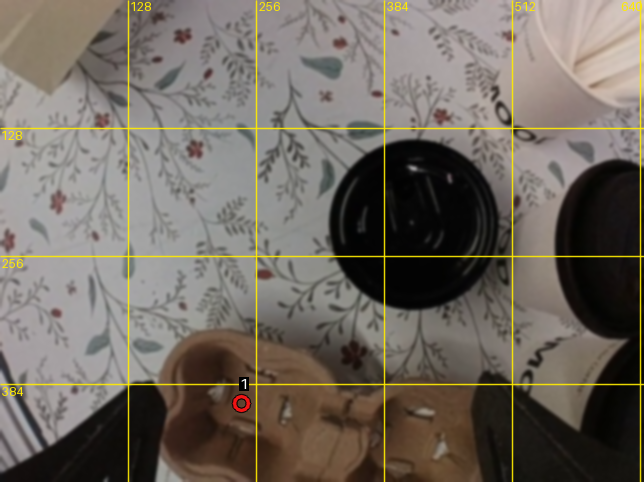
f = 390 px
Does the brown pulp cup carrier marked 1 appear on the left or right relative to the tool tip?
From what I can see, left.

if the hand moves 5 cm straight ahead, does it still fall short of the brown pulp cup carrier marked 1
Yep.

